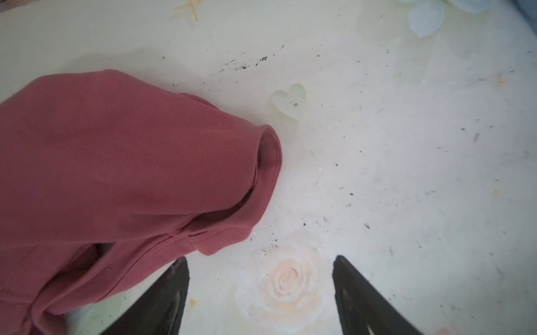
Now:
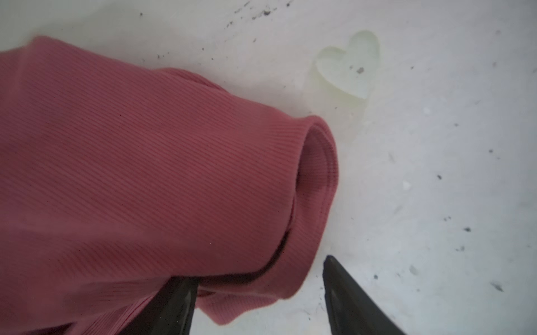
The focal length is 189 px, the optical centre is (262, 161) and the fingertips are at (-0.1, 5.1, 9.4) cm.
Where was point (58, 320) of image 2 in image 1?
[110, 238]
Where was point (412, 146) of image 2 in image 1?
[323, 147]
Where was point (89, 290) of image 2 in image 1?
[132, 221]
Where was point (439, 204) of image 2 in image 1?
[337, 180]
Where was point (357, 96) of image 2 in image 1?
[293, 118]
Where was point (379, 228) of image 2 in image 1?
[306, 194]
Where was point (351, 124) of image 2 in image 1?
[290, 133]
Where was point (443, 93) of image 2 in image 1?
[337, 120]
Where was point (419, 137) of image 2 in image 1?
[326, 142]
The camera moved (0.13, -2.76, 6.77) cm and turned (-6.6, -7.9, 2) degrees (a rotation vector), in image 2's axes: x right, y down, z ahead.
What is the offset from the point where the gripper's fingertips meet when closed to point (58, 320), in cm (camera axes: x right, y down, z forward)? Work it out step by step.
In image 1: (110, 238)
Lens distortion: small
With the camera's turn undone = (110, 238) rotated by (6.6, 7.9, -2) degrees = (155, 212)
Disparity in y = 212 - 320 = -108 px
Pixels from centre = 212 - 161 = 51 px
Depth = (focal length * move down - pixels from centre * move ahead) / disparity = (189 * (-2.76) - 51 * 6.77) / (-108) = (-521.64 - 345.27) / (-108) = -866.91 / (-108) = 8.0 cm
Right of the camera: about -8.7 cm
Down from the camera: about 6.3 cm
From the fingertips = (right, down, depth) - fingertips = (-8.7, 6.3, 8.0) - (-0.1, 5.1, 9.4) = (-8.6, 1.2, -1.4) cm
Would the fingertips close on that exact spot? no
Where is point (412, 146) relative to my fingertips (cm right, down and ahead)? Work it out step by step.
In image 1: (323, 147)
Lens distortion: small
With the camera's turn undone = (323, 147) rotated by (6.6, 7.9, -2) degrees = (354, 121)
Disparity in x = 354 - 412 = -58 px
Pixels from centre = 354 - 262 = 92 px
Depth = (focal length * move right - pixels from centre * move ahead) / disparity = (189 * 0.13 - 92 * 6.77) / (-58) = (24.57 - 622.84) / (-58) = -598.27 / (-58) = 10.3 cm
Right of the camera = (x - centre x) * depth / focal length = (412 - 262) * 10.3 / 189 = 8.2 cm
Down from the camera = (y - centre y) * depth / focal length = (146 - 161) * 10.3 / 189 = -0.8 cm
From the fingertips = (right, down, depth) - fingertips = (8.2, -0.8, 10.3) - (-0.1, 5.1, 9.4) = (8.3, -5.9, 0.9) cm
Would the fingertips close on that exact spot? no
